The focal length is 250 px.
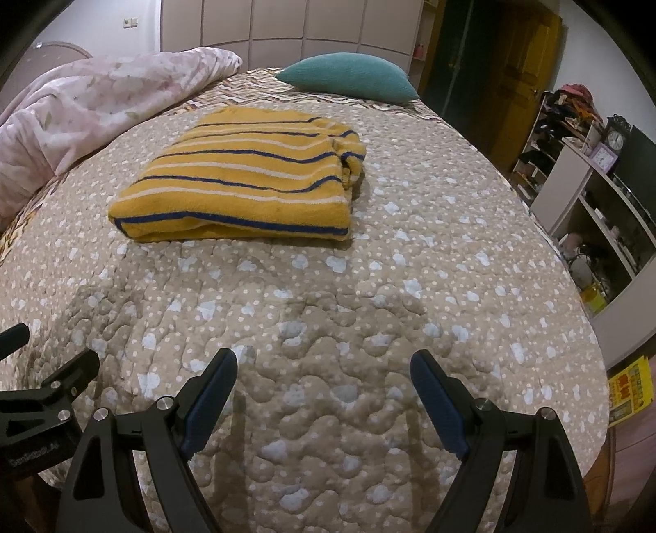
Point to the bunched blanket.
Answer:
(95, 110)

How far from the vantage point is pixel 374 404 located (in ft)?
0.413

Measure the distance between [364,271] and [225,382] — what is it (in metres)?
0.126

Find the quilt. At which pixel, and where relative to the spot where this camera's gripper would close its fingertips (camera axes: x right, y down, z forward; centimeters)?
(368, 288), offset (3.0, -3.3, 4.6)

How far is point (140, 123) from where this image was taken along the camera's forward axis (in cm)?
44.9

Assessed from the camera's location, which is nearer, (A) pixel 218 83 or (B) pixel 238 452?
(B) pixel 238 452

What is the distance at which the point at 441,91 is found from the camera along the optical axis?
2.107 metres

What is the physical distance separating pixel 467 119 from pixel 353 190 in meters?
3.374

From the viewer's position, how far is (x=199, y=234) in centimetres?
18.6

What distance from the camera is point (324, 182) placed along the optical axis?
17.0cm

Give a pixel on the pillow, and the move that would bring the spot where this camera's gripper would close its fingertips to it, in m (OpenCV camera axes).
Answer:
(348, 78), offset (0.071, -0.627, 0.424)

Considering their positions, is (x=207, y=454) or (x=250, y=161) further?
(x=250, y=161)

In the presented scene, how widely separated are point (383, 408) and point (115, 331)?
0.609 ft

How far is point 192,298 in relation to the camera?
0.157 m

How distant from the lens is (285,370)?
134mm

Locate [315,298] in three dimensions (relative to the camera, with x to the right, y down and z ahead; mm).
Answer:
(-5, 10, 166)

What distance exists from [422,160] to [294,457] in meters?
0.395

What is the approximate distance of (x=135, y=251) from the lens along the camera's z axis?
180 mm

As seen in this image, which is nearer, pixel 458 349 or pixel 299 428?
pixel 299 428

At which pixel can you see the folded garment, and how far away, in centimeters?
(242, 185), 17.6 centimeters

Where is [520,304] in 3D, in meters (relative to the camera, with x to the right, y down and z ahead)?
(0.181, 0.020, 0.180)
